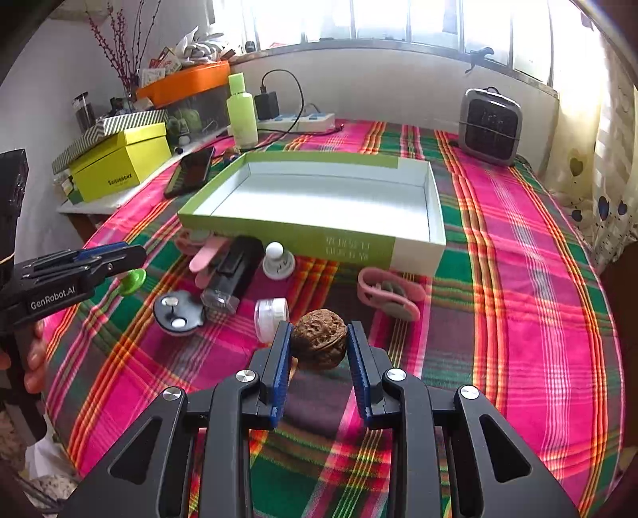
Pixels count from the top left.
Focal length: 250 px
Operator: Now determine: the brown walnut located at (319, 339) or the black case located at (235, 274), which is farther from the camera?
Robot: The black case.
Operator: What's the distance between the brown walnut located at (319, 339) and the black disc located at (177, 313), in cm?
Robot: 11.6 centimeters.
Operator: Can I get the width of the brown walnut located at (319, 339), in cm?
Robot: 2.5 centimeters.
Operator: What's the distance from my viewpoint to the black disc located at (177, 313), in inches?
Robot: 6.1 inches.
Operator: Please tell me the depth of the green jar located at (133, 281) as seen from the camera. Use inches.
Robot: 6.6 inches.
